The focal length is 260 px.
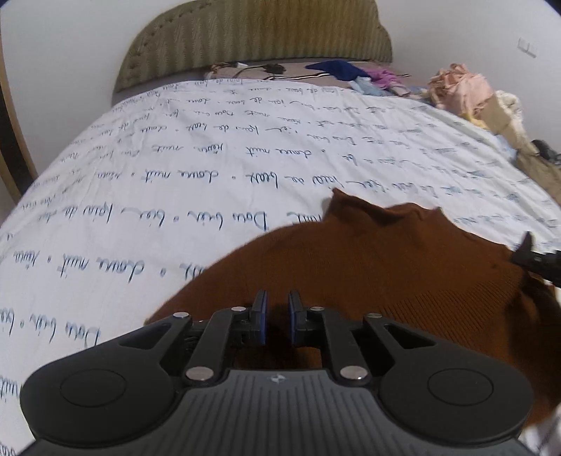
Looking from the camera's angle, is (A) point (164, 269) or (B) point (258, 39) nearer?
(A) point (164, 269)

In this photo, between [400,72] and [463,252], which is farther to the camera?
[400,72]

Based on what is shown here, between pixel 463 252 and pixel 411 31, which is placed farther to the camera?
pixel 411 31

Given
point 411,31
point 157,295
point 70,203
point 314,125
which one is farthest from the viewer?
point 411,31

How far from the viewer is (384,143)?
0.43 meters

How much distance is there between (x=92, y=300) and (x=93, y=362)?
6.54 inches

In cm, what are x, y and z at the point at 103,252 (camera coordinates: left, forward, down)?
(16.5, 21.1, 1.8)

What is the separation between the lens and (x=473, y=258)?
255mm

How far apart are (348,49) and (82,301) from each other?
1.92 m

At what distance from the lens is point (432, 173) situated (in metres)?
0.39

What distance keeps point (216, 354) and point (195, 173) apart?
27.6 cm

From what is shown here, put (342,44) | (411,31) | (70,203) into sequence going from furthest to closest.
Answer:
(411,31)
(342,44)
(70,203)

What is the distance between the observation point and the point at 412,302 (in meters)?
0.21

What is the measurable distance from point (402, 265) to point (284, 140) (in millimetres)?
255

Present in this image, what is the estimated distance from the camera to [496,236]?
0.29 meters

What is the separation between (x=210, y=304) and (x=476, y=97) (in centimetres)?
124.9

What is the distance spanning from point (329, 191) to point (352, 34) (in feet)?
5.63

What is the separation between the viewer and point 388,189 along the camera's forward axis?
13.19 inches

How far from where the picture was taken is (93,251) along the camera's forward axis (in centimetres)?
20.9

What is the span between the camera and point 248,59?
41.96 inches

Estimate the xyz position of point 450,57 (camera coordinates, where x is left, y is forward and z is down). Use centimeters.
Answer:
(-141.3, 142.1, -143.2)

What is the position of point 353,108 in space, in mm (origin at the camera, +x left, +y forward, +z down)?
(-171, 521, -278)

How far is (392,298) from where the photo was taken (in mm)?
213
